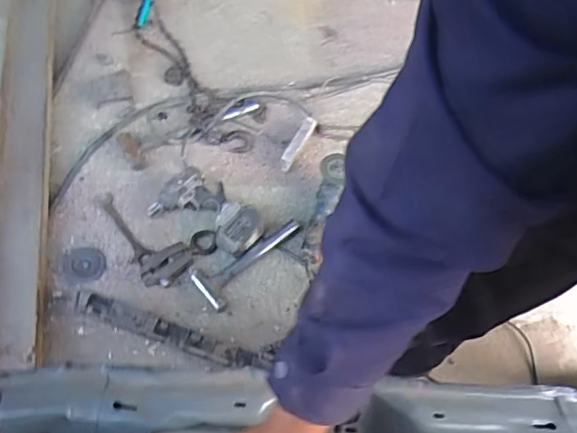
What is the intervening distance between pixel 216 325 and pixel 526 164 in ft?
3.19

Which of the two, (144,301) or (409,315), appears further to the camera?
(144,301)

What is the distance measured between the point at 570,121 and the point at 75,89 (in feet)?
4.69

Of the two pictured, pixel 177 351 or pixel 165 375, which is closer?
pixel 165 375

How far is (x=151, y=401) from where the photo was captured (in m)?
0.64

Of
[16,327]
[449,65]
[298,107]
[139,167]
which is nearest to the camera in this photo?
[449,65]

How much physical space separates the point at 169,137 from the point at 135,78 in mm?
276

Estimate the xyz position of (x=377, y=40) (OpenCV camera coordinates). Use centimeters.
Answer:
(28.2, -56.1, 168.1)

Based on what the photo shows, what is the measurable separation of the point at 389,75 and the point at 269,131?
1.364ft

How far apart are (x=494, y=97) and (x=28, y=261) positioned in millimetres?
1152

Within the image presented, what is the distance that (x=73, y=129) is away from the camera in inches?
56.08

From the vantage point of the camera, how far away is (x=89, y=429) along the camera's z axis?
0.62m

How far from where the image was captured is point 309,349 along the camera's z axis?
41.2 cm

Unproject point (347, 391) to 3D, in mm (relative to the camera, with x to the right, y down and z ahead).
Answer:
(49, 147, 440)

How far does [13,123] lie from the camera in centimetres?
138.8

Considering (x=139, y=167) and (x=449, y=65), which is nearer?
(x=449, y=65)

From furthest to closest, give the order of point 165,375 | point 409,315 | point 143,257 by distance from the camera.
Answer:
point 143,257 > point 165,375 > point 409,315

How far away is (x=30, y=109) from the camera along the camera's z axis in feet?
4.65

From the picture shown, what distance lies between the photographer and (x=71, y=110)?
1.43 m

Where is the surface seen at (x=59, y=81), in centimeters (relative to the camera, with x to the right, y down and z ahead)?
(-66.2, -39.1, 147.2)

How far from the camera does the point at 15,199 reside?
1223 millimetres

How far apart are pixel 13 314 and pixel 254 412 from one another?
0.72m

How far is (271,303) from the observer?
1.22 metres
